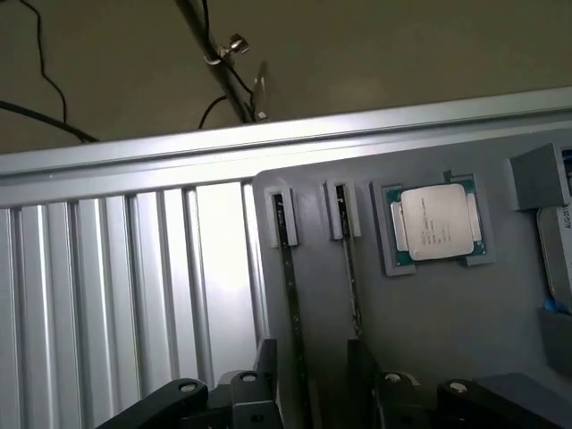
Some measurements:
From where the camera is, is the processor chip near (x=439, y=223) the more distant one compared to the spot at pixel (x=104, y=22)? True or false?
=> false
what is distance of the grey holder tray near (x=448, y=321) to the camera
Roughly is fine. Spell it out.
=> two hundred twelve millimetres
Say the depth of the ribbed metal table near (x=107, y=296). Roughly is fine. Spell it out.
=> two hundred thirty-five millimetres
